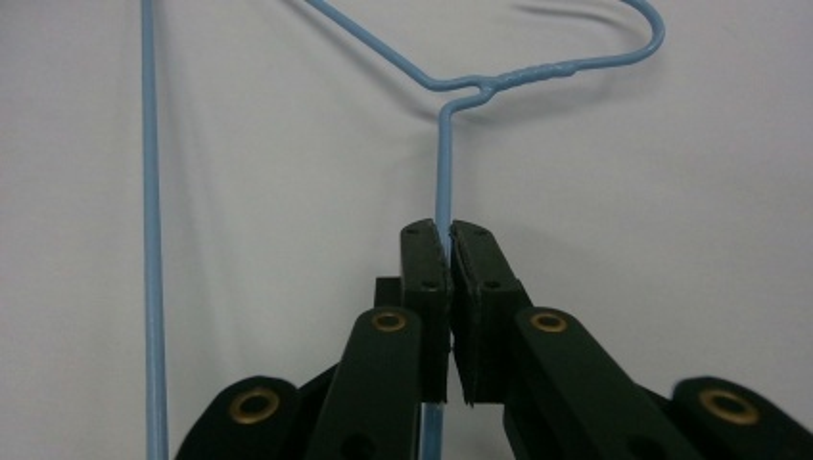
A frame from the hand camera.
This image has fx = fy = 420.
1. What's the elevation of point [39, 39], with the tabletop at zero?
0.0 centimeters.
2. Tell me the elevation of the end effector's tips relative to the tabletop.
1.9 centimeters.
